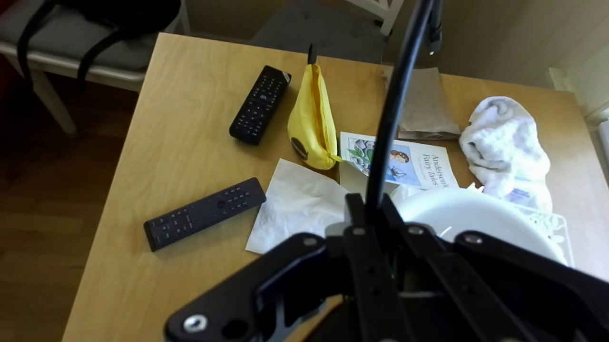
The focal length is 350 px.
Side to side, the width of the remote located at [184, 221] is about 44 millimeters.
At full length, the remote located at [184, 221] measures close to 176 millimeters.
